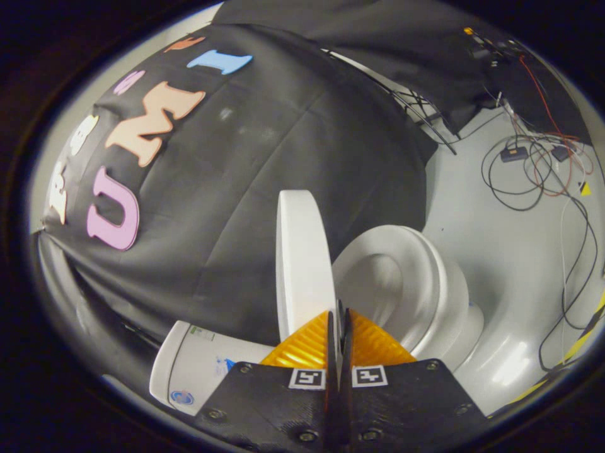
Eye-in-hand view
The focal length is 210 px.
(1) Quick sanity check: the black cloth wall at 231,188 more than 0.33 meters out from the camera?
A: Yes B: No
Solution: A
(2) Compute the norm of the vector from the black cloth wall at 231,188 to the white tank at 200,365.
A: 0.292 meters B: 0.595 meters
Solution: B
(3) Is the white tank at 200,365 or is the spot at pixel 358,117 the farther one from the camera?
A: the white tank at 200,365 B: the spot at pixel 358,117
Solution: B
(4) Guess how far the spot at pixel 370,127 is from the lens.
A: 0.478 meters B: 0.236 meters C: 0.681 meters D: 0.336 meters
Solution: C
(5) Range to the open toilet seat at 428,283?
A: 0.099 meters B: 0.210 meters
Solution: B
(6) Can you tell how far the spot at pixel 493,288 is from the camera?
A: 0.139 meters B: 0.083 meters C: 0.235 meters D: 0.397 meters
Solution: D
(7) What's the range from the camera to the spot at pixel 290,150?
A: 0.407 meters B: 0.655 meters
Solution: B
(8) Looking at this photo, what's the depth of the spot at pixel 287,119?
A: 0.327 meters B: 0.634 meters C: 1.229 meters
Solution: B
